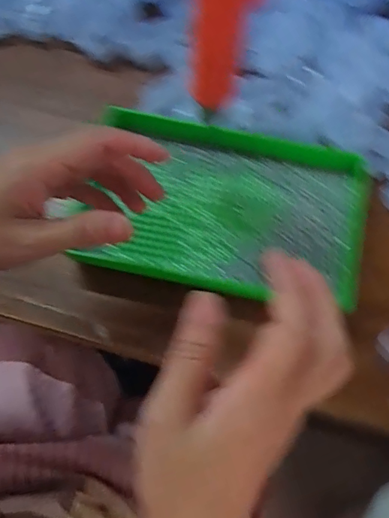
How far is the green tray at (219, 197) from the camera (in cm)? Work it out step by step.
Endpoints: (68, 252), (355, 307)
Real size ≈ 26.2 cm
Size in pixels = sqrt((355 - 68)^2 + (307 - 252)^2) = 292 px
Focal length ≈ 470 px
Depth = focal length * real size / size in pixels = 470 * 26.2 / 292 = 42.2 cm
